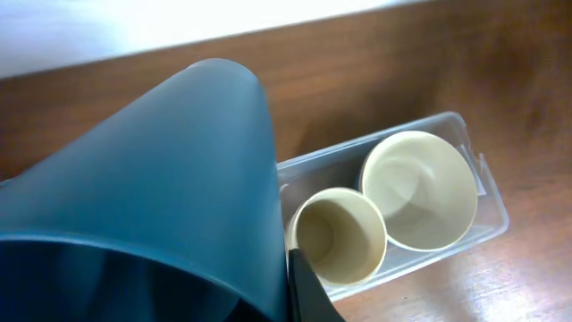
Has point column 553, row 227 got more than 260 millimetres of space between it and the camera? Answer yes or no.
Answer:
yes
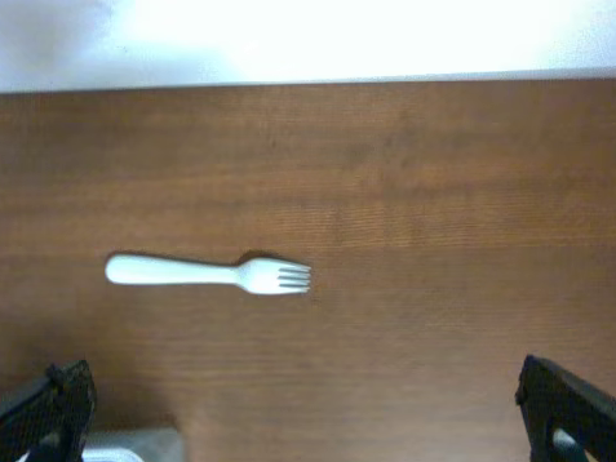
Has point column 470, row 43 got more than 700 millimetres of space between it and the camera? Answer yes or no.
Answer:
no
